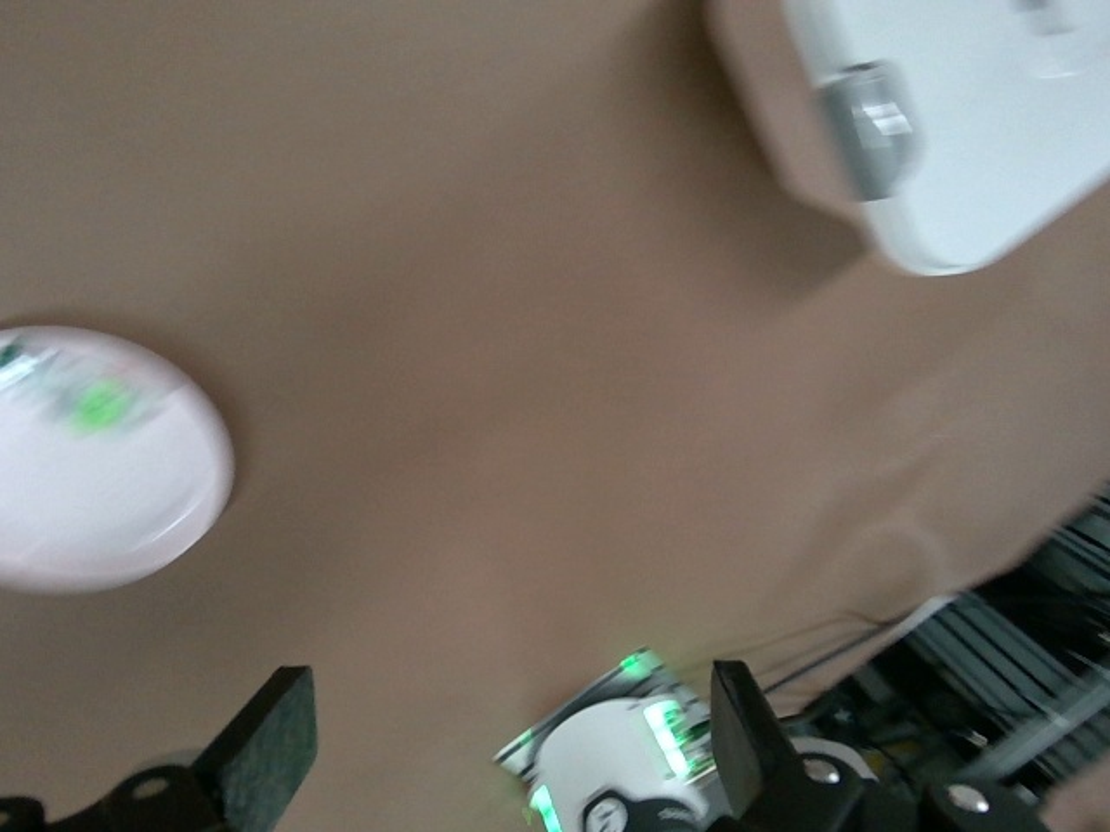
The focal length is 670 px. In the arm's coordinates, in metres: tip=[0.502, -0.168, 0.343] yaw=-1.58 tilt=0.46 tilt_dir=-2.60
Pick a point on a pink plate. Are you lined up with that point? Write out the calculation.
Pink plate: pixel (104, 503)
Where the gripper would land: (412, 289)
Gap right in the picture ≈ -0.230 m
Gap up in the picture ≈ -0.126 m
Picture right, in the arm's axes = (cos(yaw), sin(yaw)) = (cos(-1.58), sin(-1.58)) = (-0.009, -1.000)
Picture up, in the arm's axes = (-sin(yaw), cos(yaw)) = (1.000, -0.009)
Move = gap right * picture right + gap up * picture up = -0.230 * (-0.009, -1.000) + (-0.126) * (1.000, -0.009) = (-0.124, 0.231) m
New position = tip + move = (0.502, -0.168) + (-0.124, 0.231) = (0.378, 0.063) m
Distance to move = sqrt((-0.124)^2 + 0.231^2) = 0.262 m
Lined up (within 0.02 m)? 0.262 >= 0.02, so no
